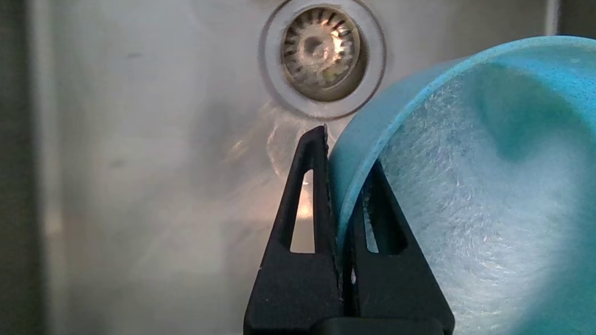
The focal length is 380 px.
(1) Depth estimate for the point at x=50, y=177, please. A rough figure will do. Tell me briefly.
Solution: The camera depth at the point at x=50, y=177 is 29 cm.
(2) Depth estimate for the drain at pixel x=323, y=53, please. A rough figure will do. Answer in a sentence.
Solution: The camera depth at the drain at pixel x=323, y=53 is 34 cm.
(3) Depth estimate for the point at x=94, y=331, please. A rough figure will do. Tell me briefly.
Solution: The camera depth at the point at x=94, y=331 is 31 cm.
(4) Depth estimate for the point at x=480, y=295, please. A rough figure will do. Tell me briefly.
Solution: The camera depth at the point at x=480, y=295 is 15 cm.
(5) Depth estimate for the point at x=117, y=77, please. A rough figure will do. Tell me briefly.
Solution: The camera depth at the point at x=117, y=77 is 30 cm.
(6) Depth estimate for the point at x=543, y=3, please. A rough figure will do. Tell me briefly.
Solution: The camera depth at the point at x=543, y=3 is 37 cm.
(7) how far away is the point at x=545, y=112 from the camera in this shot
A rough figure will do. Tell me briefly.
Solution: The point at x=545, y=112 sits 14 cm from the camera.
